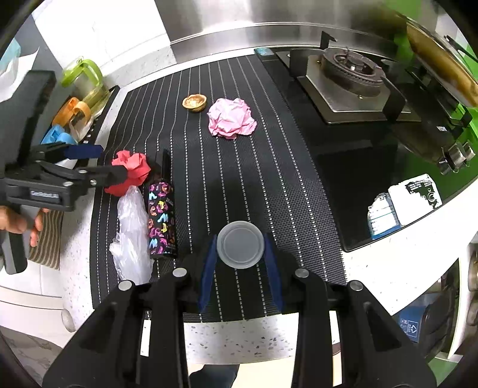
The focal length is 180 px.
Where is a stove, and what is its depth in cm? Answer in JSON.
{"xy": [349, 80], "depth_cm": 19.8}
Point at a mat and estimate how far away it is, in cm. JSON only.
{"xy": [269, 166], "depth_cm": 19.2}
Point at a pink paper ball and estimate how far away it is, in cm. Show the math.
Location: (231, 117)
Endpoints: (208, 118), (254, 118)
Span in pixels = 254 - 208 = 46 px
Real span ≈ 5.1 cm
Depth = focal length · real span / span in pixels = 180 · 5.1 / 46 = 20.0 cm
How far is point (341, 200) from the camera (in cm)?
16.3
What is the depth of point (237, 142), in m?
0.210
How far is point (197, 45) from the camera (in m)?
0.305
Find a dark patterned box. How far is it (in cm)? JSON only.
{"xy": [161, 220], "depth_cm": 16.0}
